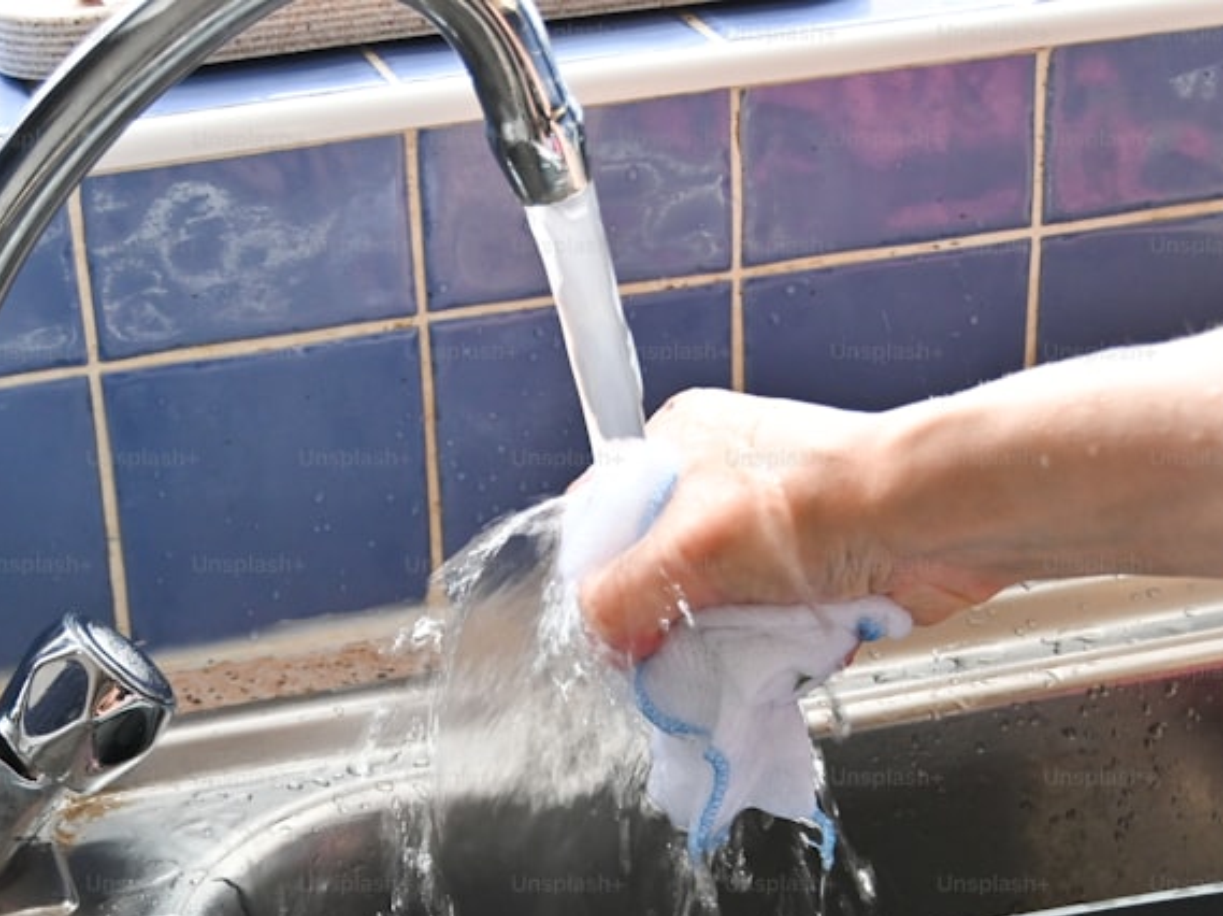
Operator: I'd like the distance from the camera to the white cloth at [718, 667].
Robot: Around 103.9 cm.
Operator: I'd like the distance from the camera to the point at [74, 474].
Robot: Around 118.7 cm.
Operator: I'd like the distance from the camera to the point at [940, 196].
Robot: Around 123.8 cm.
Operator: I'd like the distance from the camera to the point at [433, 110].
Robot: Around 117.4 cm.
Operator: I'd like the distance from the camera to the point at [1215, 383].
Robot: Around 95.3 cm.
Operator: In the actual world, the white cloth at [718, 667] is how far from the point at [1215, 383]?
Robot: Estimated: 17.5 cm.
